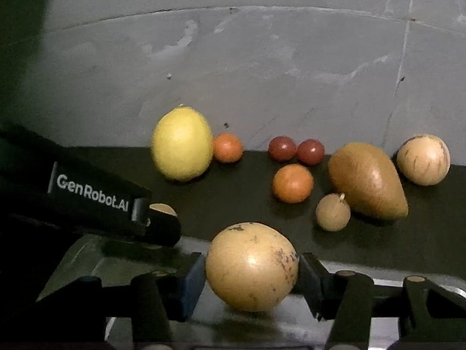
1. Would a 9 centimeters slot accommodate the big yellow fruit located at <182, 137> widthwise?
yes
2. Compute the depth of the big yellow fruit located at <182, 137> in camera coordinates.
I'd say 25.0 centimeters.
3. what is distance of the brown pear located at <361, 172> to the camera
21.8 centimeters or so.
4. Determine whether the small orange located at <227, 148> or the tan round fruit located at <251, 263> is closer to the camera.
The tan round fruit, by the look of it.
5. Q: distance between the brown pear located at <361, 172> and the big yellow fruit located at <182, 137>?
My estimate is 13.9 centimeters.
